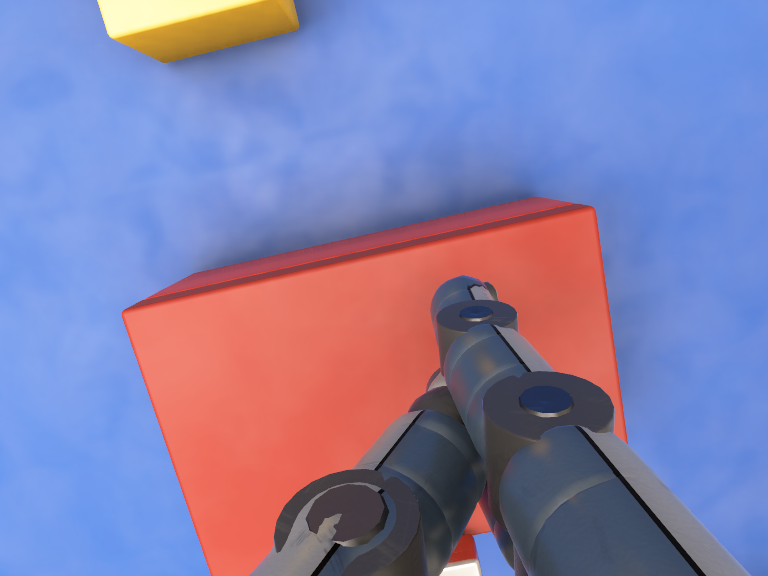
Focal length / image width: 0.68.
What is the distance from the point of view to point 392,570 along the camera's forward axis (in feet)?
0.21

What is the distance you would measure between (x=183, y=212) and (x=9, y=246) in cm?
8.2

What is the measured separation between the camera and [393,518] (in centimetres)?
7.0

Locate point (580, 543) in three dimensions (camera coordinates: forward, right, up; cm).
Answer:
(5.2, 1.9, -2.5)

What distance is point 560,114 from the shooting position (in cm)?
22.4

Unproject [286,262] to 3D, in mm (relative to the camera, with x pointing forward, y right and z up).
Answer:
(201, -37, 10)

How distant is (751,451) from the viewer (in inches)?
10.13

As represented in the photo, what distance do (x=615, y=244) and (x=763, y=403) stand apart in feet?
0.36

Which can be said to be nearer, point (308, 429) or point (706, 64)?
point (308, 429)

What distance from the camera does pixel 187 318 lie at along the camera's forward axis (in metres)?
0.18

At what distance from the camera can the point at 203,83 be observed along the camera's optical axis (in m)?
0.22

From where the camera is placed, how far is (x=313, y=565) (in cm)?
6.3

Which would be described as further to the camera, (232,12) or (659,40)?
(659,40)

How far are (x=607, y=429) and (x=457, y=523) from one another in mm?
28

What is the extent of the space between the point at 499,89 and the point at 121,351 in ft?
0.69

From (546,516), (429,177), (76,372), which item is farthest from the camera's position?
(76,372)

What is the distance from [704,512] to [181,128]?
1.016ft

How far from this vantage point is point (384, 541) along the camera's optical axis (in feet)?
0.22

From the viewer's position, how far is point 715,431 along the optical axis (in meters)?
0.26

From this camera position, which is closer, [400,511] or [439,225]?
[400,511]

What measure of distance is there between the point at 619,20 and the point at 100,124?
222 millimetres

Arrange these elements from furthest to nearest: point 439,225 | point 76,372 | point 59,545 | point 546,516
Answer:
point 59,545 > point 76,372 > point 439,225 > point 546,516

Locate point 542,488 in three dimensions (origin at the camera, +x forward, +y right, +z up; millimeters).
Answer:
(60, 18, -23)
